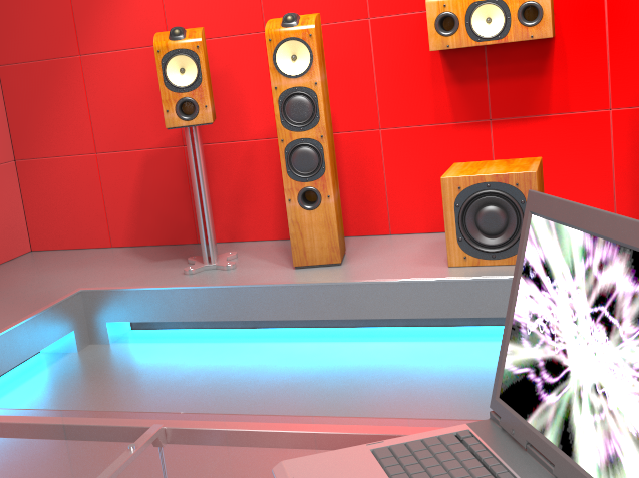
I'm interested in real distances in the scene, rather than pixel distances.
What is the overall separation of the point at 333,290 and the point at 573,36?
1483 mm

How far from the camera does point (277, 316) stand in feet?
11.8

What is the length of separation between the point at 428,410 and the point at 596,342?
6.60 ft

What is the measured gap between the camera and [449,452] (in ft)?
3.24

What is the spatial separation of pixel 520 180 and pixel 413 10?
1.03 m

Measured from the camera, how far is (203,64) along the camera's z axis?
3.71 m

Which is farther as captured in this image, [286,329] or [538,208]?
[286,329]

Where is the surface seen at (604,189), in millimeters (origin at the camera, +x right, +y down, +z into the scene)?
(1228, -212, 3870)

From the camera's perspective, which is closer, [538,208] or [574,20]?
[538,208]

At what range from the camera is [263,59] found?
417cm

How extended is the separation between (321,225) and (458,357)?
832mm

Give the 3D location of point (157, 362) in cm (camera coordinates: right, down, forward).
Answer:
(-65, 49, 355)

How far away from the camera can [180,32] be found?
370 cm

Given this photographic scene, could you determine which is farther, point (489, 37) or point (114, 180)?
point (114, 180)

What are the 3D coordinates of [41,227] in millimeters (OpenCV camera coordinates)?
(-1497, -60, 4753)

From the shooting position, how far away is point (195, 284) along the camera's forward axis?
3707mm

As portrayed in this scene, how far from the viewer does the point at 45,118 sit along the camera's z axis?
459cm

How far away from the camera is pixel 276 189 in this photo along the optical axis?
170 inches

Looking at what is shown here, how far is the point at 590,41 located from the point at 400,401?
1811 mm

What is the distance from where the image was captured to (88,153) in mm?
4560

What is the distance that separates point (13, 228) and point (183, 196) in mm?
968

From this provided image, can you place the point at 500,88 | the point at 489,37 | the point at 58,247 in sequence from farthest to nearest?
the point at 58,247
the point at 500,88
the point at 489,37

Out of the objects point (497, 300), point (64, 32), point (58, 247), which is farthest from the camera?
point (58, 247)
